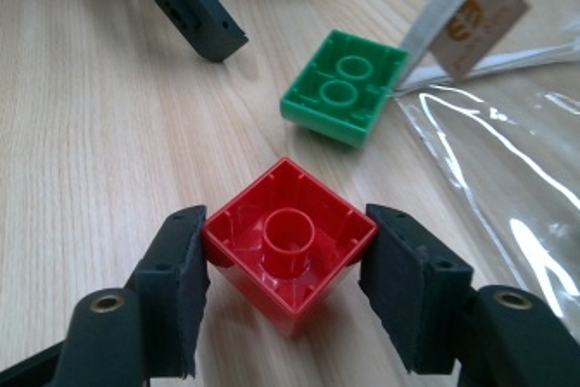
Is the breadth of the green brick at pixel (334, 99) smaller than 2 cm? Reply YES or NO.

NO.

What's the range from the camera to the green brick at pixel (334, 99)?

13.8 cm.

